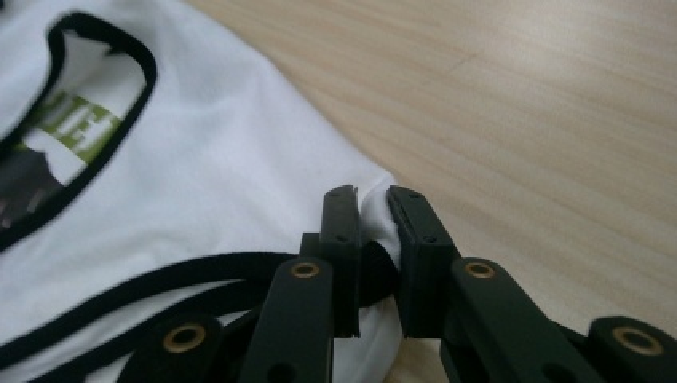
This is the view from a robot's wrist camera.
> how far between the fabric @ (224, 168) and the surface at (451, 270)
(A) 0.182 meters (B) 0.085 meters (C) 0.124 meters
B
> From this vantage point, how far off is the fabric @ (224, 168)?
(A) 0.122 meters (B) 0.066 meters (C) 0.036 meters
A
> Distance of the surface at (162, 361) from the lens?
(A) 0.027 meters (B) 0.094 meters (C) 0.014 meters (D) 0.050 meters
D
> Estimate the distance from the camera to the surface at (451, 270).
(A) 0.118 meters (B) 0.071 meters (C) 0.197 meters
B
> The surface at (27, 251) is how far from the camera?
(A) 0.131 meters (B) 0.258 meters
A
